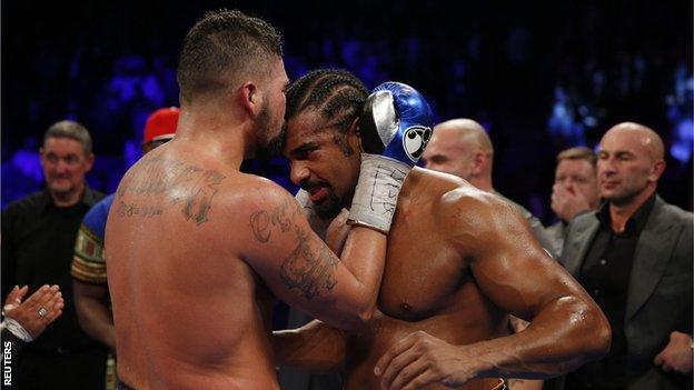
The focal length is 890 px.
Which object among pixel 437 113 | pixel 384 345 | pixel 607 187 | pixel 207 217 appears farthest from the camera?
pixel 437 113

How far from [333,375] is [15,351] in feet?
3.70

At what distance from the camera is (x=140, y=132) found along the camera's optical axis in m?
5.27

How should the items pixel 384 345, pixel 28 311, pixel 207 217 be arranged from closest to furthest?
pixel 207 217
pixel 384 345
pixel 28 311

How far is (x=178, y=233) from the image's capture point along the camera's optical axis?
4.83 ft

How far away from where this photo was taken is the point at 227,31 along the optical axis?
5.28 ft

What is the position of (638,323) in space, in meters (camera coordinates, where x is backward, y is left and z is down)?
(-3.21, -1.06, 0.47)

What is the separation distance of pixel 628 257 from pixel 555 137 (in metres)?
2.30

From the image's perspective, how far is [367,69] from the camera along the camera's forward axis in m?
5.69

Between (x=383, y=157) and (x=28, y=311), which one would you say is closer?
(x=383, y=157)

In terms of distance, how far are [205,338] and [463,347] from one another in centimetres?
45

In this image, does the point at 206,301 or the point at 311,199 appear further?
the point at 311,199

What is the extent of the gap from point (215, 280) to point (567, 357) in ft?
2.07

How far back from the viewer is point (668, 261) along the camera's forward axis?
10.6 ft

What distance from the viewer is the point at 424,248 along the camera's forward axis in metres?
1.71

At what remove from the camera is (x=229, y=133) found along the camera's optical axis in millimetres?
1591

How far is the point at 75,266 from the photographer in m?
3.11

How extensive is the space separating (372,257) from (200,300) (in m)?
0.32

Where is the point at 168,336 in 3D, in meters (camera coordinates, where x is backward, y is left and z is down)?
(-1.49, 0.30, 0.24)

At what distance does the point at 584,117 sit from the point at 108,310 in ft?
11.8

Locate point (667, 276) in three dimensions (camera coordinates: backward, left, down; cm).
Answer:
(-323, -117, 30)

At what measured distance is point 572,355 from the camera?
157 cm
